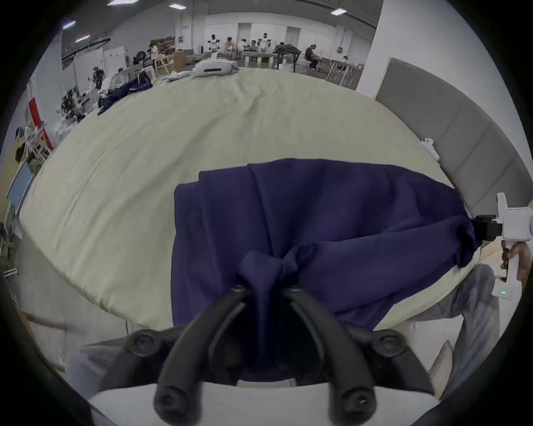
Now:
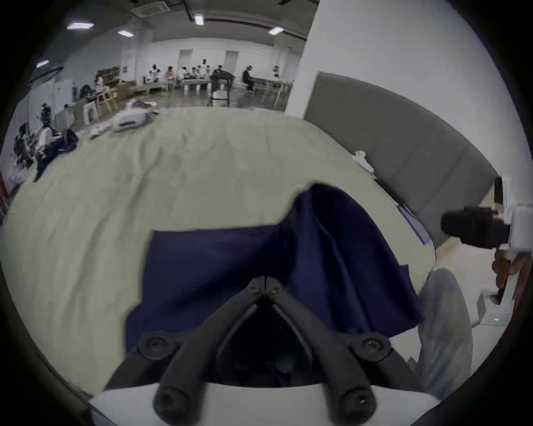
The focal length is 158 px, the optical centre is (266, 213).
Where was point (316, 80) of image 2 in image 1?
[388, 65]
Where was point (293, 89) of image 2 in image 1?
[364, 70]
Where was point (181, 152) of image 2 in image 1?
[282, 95]
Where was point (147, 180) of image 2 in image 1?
[257, 105]
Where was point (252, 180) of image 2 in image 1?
[352, 128]
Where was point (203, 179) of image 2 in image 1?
[311, 115]
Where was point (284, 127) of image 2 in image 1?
[362, 101]
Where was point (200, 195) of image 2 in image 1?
[313, 124]
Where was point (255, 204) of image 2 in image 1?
[359, 143]
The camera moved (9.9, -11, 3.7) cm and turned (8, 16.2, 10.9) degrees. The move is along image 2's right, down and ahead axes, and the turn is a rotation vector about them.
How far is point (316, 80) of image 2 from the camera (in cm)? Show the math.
Same point in image 1: (388, 65)
Lens distortion: too large to triangulate
Depth by eye: about 76.6 cm
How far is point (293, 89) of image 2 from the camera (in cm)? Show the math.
Same point in image 1: (364, 70)
Lens distortion: too large to triangulate
Depth by eye: about 115.6 cm
